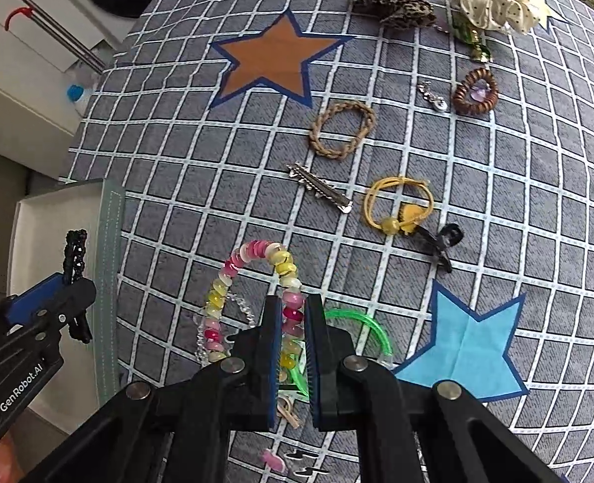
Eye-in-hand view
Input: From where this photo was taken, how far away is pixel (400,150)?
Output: 0.242m
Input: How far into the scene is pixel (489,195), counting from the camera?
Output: 0.222m
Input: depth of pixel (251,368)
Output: 0.079m
